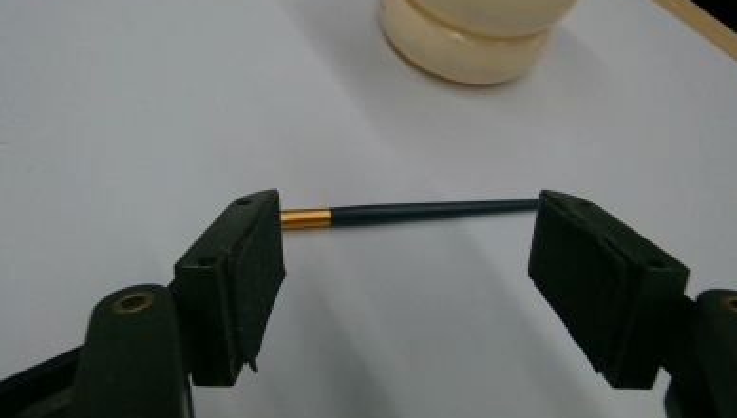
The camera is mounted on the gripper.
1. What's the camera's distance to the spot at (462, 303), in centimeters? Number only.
17.1
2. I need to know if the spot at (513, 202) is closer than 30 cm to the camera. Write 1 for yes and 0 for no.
1
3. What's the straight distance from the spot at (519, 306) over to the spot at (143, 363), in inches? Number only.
6.0
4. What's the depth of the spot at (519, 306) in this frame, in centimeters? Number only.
17.5
